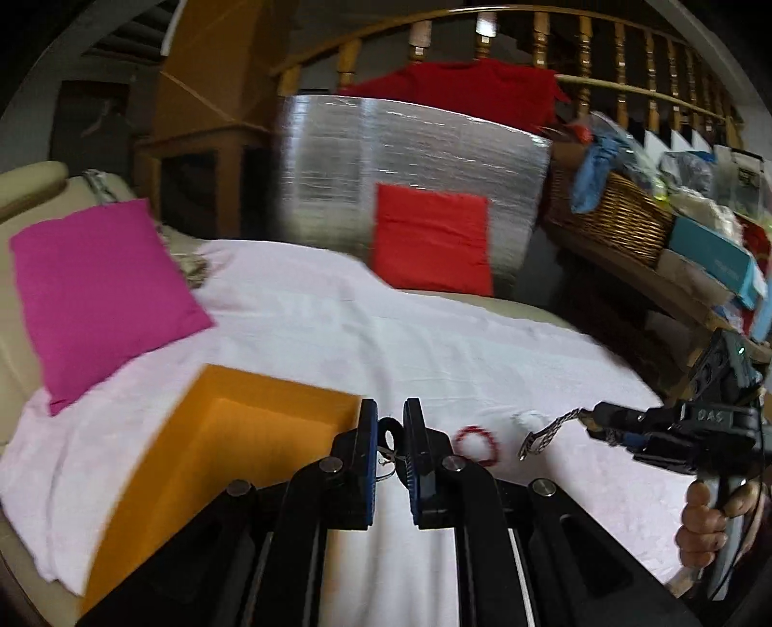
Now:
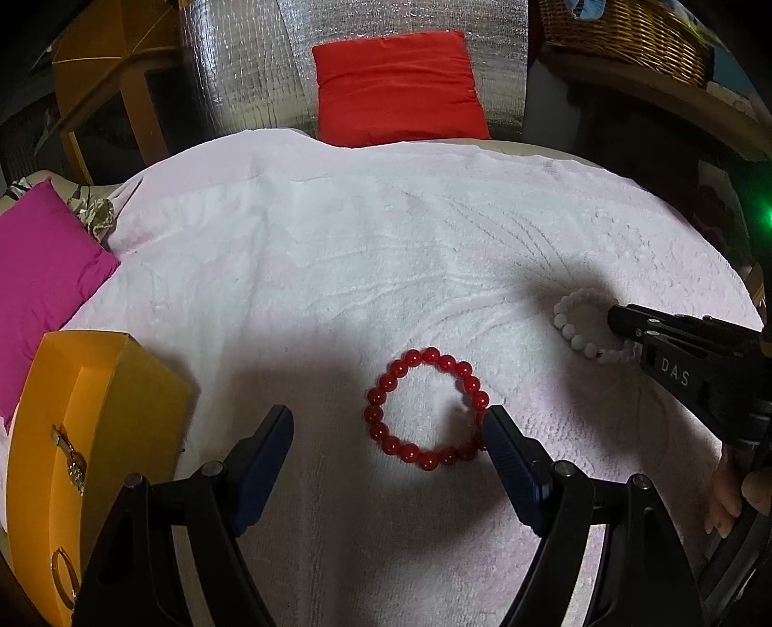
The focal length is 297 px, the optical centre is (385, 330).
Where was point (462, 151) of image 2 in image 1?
[477, 313]
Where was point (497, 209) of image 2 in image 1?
[499, 363]
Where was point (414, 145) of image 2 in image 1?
[444, 302]
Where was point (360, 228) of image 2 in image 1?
[430, 365]
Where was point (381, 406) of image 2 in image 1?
[458, 446]
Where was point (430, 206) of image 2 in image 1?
[464, 357]
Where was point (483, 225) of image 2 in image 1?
[492, 373]
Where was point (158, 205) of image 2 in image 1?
[251, 285]
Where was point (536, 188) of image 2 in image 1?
[521, 349]
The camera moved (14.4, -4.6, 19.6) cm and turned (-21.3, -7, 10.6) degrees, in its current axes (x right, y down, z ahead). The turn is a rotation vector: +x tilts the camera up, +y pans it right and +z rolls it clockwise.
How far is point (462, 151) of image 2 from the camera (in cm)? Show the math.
Same point in image 1: (477, 313)
Lens distortion: too large to triangulate
Depth by eye ≈ 38.5 cm
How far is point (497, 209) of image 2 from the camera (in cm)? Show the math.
Same point in image 1: (499, 363)
Lens distortion: too large to triangulate
Depth by eye ≈ 25.7 cm
